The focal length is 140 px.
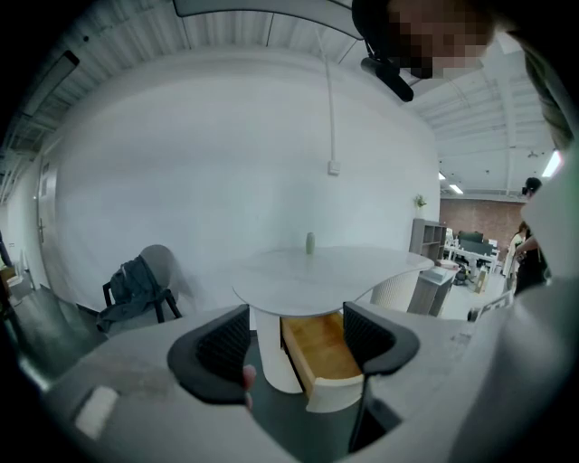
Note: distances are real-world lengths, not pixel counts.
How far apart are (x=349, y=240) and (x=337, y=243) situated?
4.41 inches

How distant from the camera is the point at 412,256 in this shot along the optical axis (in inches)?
29.67

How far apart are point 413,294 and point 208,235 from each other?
162.2 cm

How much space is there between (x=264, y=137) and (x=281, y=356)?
1.176 m

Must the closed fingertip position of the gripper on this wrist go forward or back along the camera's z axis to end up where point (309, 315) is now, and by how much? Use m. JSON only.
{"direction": "forward", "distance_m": 0.187}

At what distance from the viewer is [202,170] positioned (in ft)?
2.280

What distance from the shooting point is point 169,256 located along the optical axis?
2.216 feet

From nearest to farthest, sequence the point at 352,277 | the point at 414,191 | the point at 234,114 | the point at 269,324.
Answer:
the point at 269,324 → the point at 352,277 → the point at 234,114 → the point at 414,191

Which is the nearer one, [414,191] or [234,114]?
[234,114]

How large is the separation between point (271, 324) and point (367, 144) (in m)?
1.407

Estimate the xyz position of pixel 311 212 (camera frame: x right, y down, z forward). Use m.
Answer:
(0.123, -0.143, 0.913)

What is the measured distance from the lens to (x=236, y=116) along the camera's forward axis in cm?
68.8

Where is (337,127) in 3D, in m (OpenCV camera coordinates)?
(0.343, -0.825, 0.871)

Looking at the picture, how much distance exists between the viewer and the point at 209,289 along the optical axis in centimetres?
80.3

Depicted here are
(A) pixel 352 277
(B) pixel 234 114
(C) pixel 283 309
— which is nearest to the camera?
(C) pixel 283 309

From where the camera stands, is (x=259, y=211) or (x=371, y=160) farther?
(x=371, y=160)

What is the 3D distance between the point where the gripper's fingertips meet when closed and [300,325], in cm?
49.8

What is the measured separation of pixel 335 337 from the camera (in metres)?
0.437

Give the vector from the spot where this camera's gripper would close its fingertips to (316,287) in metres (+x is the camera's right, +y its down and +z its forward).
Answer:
(0.067, 0.127, 0.321)

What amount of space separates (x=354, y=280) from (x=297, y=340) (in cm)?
31.6

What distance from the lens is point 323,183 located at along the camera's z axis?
905 millimetres

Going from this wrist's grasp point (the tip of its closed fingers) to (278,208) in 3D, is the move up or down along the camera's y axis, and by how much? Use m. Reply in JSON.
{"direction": "up", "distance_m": 0.210}

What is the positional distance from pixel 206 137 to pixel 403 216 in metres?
1.822

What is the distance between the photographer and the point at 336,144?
2.917 feet

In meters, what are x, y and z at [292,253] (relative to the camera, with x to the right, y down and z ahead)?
(-0.006, 0.125, 0.814)

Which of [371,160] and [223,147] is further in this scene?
[371,160]

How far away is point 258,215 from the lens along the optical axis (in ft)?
2.707
